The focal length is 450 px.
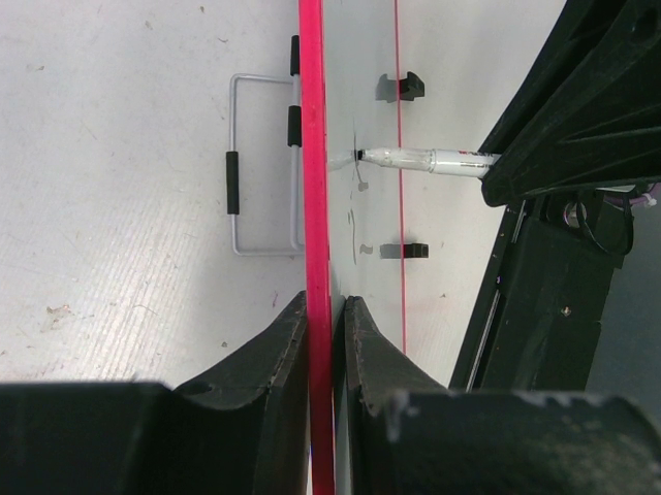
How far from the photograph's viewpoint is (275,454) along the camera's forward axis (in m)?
0.07

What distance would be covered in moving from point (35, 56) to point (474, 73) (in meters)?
0.39

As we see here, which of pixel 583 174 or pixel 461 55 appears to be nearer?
pixel 583 174

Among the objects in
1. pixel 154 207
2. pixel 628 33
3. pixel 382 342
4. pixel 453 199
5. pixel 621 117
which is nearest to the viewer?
pixel 382 342

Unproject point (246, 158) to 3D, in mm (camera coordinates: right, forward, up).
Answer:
(-72, 386, 76)

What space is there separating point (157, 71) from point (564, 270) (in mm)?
443

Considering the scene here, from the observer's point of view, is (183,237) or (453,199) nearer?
(183,237)

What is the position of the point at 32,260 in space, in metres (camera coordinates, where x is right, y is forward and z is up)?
(-0.225, 0.342, -0.010)

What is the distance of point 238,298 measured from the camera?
0.38 m

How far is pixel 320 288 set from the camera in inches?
4.48

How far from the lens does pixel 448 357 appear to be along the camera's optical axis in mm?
441

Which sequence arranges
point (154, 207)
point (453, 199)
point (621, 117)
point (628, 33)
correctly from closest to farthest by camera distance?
1. point (628, 33)
2. point (621, 117)
3. point (154, 207)
4. point (453, 199)

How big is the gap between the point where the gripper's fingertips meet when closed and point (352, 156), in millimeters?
52

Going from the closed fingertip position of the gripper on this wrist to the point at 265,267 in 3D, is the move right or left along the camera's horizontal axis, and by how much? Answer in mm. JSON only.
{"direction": "left", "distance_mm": 56}

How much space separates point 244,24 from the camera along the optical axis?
15.16 inches

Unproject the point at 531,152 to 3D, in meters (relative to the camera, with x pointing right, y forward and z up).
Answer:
(0.074, 0.161, 0.035)

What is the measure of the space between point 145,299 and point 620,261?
502 millimetres

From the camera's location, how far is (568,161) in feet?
0.54

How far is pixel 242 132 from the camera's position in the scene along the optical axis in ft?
1.26

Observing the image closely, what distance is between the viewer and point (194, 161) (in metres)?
0.37

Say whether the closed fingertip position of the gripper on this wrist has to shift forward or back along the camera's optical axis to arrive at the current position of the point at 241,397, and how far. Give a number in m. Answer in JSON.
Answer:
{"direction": "back", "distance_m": 0.083}

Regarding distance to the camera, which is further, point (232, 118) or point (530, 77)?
point (232, 118)

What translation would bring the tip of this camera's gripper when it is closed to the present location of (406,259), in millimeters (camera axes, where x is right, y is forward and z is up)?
(73, 278, 7)

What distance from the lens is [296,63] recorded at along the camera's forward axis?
1.294ft

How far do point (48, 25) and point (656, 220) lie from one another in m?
0.65

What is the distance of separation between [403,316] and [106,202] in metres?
0.28

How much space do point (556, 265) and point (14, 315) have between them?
0.50 metres
